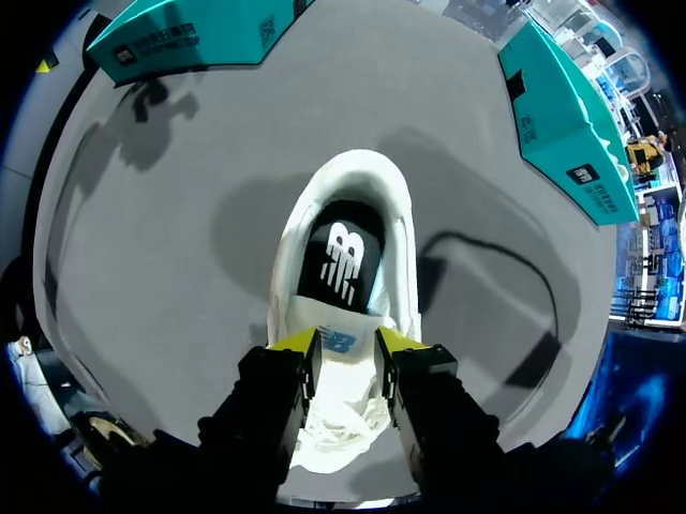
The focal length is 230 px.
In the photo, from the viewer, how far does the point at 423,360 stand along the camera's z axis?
8.0 centimetres

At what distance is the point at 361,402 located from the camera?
0.421ft

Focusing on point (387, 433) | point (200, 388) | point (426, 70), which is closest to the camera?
point (200, 388)

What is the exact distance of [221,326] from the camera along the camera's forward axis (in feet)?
0.63

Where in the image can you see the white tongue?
(343,344)

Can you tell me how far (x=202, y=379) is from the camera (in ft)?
0.61

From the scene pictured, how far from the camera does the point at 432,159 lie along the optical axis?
0.23 meters

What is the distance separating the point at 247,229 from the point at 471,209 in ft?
0.79

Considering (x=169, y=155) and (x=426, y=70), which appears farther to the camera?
(x=426, y=70)

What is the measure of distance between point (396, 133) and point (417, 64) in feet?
0.49

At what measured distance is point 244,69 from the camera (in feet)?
0.69

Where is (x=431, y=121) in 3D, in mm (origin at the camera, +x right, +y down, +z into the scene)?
(105, -154, 233)

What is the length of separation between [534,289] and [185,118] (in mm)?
523

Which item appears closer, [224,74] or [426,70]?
[224,74]

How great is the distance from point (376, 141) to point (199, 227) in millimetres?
205

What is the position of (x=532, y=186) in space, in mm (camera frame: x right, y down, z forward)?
(284, -92, 250)

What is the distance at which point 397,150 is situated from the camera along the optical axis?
0.738ft

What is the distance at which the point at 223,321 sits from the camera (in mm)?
194

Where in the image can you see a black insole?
[338, 262]
